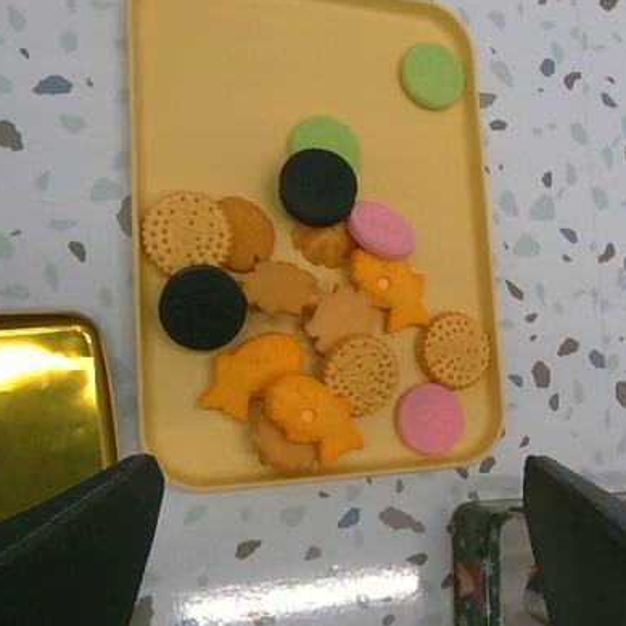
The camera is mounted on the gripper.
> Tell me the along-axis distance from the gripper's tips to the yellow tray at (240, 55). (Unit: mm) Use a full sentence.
The forward offset of the yellow tray at (240, 55) from the gripper's fingertips along the gripper's axis is 311mm.
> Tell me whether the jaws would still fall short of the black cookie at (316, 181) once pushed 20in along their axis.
no
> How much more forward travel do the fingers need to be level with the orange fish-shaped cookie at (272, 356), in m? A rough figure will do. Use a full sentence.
Counting only the direction the gripper points, the orange fish-shaped cookie at (272, 356) is ahead of the jaw tips by 0.15m.
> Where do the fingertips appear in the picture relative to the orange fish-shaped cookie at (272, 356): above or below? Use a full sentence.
In the picture, the fingertips are below the orange fish-shaped cookie at (272, 356).
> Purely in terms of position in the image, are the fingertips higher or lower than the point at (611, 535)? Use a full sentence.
In the image, the fingertips appear higher than the point at (611, 535).
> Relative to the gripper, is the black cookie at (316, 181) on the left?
yes
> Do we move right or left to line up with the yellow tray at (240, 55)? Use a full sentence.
To reach the yellow tray at (240, 55), the hand has to go left.
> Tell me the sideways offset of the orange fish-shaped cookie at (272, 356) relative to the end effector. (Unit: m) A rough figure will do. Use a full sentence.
The left/right gap between the gripper fingers and the orange fish-shaped cookie at (272, 356) measures 0.05m to the left.
